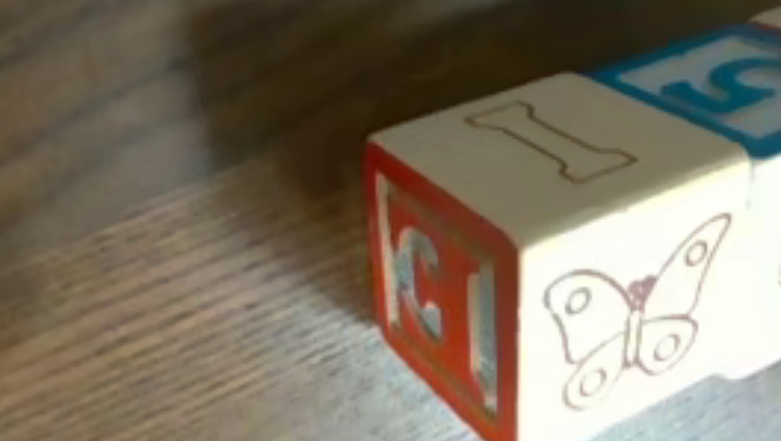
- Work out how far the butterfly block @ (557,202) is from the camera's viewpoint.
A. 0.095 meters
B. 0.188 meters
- A
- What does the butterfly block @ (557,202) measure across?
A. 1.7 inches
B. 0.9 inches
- A
